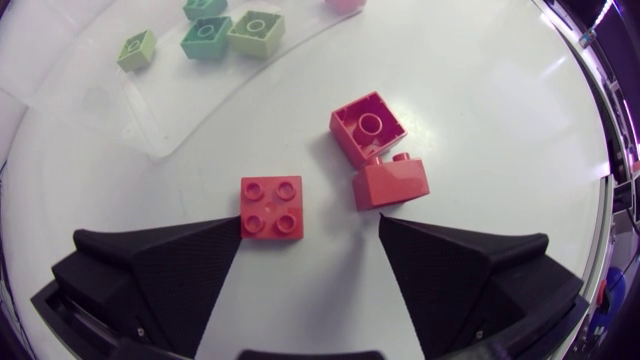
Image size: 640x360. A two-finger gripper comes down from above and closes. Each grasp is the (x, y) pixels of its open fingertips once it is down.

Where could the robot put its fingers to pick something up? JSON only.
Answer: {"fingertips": [[367, 141], [397, 233]]}

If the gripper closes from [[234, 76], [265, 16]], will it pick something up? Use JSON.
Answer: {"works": true}

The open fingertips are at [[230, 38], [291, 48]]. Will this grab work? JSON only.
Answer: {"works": true}

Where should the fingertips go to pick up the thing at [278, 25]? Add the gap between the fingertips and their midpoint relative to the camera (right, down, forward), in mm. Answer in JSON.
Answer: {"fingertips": [[210, 52], [313, 39]], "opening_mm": 82, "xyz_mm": [-39, -91, 154]}

